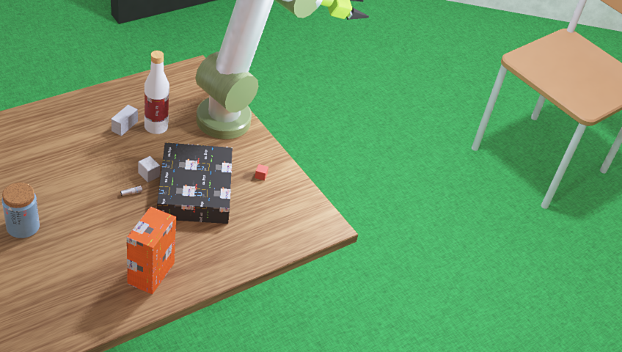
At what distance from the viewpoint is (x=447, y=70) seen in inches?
154.26

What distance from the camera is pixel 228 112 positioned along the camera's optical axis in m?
2.221

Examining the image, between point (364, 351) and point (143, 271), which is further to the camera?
point (364, 351)

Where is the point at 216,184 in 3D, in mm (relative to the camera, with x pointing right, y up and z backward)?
(-223, -20, -2053)

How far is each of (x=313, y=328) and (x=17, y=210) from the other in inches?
48.12

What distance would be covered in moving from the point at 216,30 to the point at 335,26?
56.1 centimetres

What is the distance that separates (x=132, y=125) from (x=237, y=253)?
492mm

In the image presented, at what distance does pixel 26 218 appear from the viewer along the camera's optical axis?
6.181 feet

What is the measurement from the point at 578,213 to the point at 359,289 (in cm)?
99.9

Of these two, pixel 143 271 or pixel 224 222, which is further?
pixel 224 222

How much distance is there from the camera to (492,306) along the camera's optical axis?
2.978 metres

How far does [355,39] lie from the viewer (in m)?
3.997

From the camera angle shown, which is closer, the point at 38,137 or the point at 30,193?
the point at 30,193

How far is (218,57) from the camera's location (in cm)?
215.2

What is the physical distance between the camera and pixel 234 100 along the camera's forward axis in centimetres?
216.8

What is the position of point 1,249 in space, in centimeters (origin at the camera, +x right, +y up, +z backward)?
(-67.7, -16.1, -189.9)

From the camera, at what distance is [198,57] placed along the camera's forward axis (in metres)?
2.476
